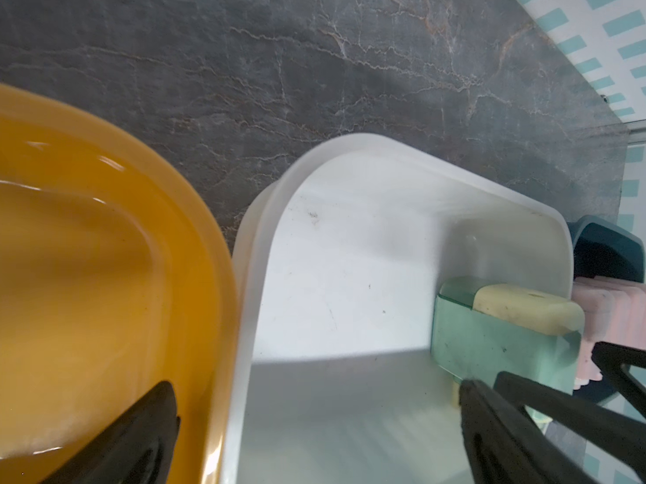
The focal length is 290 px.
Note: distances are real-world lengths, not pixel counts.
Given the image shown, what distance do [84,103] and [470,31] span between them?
27.3 cm

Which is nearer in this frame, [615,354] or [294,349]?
[294,349]

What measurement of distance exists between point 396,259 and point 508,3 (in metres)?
0.25

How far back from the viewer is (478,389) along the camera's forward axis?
3.55 inches

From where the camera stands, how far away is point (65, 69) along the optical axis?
107 mm

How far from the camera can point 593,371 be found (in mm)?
230

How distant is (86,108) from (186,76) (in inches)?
1.65

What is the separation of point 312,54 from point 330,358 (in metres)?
0.17

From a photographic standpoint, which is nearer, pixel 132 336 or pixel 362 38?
pixel 132 336

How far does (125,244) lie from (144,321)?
0.107 ft

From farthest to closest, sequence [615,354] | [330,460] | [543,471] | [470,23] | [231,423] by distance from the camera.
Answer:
1. [470,23]
2. [615,354]
3. [330,460]
4. [231,423]
5. [543,471]

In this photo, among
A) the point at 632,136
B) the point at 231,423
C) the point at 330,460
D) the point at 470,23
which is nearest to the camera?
the point at 231,423

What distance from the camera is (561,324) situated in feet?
0.58

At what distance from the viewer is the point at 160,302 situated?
129 mm

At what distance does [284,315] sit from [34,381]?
10.5 centimetres

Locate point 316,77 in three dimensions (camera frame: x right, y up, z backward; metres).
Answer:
(-0.004, 0.089, -0.167)

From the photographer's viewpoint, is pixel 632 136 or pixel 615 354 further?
pixel 632 136

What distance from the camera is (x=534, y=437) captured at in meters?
0.07

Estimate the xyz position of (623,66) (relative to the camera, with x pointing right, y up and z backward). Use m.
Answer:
(0.398, 0.219, -0.395)

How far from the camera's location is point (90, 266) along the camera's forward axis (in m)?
0.12

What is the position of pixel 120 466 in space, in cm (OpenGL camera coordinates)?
(-5.0, -5.2, -7.3)

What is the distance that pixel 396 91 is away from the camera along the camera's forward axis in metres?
0.20

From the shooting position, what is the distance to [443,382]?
25.2cm
